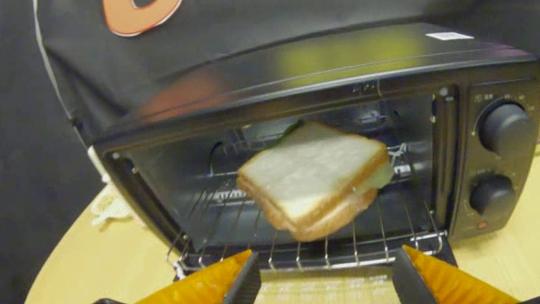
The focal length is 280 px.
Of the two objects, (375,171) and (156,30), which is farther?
(156,30)

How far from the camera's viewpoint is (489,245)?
18.6 centimetres

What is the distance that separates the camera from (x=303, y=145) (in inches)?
9.69

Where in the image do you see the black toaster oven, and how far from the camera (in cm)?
(365,82), 13.1 cm

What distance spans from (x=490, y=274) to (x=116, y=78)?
2.962ft

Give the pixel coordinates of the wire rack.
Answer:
[304, 247]

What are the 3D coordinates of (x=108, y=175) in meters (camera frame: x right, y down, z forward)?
(-0.142, 0.024, 0.212)

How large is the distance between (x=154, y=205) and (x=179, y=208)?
36 mm

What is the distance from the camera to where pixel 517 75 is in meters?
0.10

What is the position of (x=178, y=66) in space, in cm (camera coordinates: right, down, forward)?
(-24.0, -24.0, 65.0)

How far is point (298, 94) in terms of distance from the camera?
5.56 inches

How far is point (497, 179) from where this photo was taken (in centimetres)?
13.8

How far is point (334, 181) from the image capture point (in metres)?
0.20

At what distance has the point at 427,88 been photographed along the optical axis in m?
0.12

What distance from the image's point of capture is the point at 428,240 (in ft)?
0.60

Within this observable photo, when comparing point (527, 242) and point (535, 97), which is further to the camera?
point (527, 242)

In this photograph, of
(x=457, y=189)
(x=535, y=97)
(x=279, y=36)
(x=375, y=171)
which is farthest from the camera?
(x=279, y=36)

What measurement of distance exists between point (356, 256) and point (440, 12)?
0.60 meters

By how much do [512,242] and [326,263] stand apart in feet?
0.59
